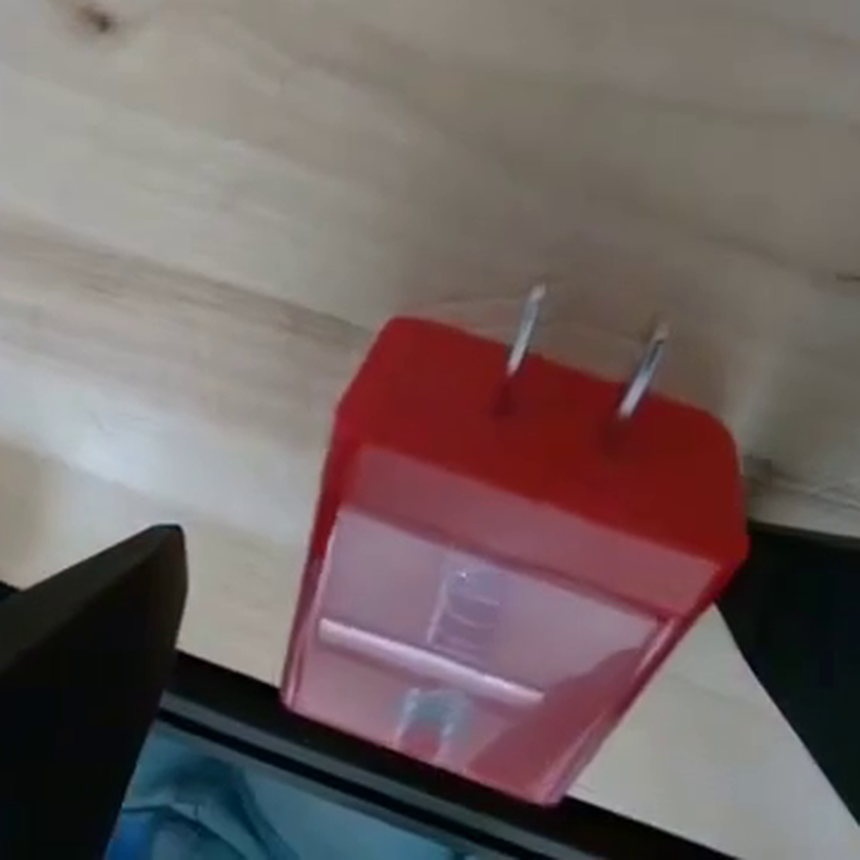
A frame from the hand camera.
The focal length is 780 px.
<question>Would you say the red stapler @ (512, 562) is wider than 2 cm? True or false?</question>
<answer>true</answer>
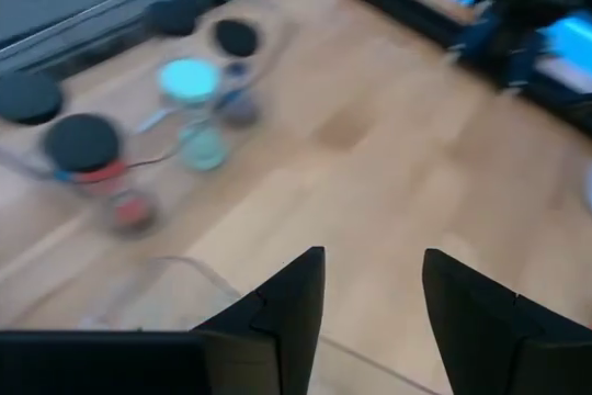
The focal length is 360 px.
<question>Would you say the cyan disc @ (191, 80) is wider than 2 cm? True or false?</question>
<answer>true</answer>
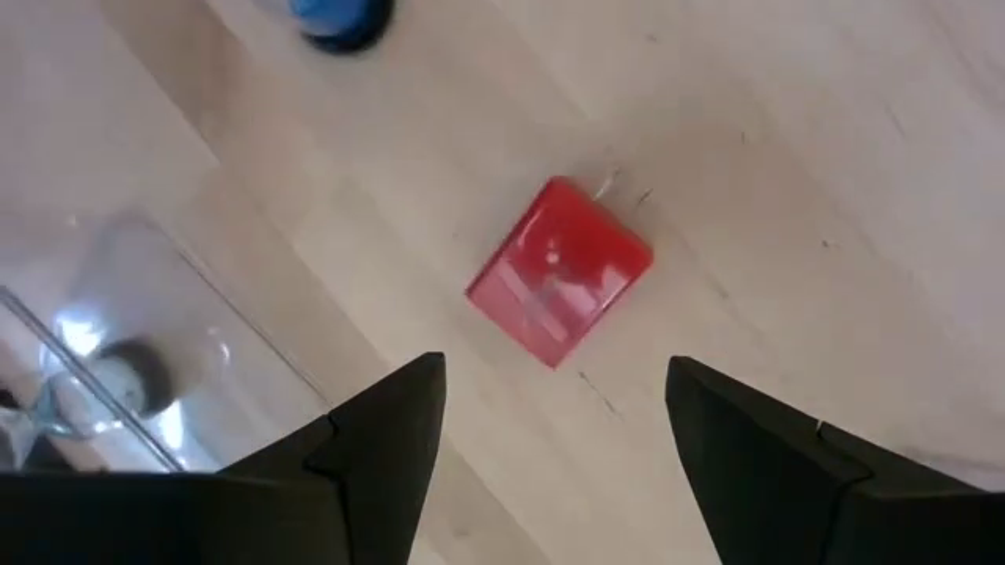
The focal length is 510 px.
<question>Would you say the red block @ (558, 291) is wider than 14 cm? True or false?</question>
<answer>false</answer>
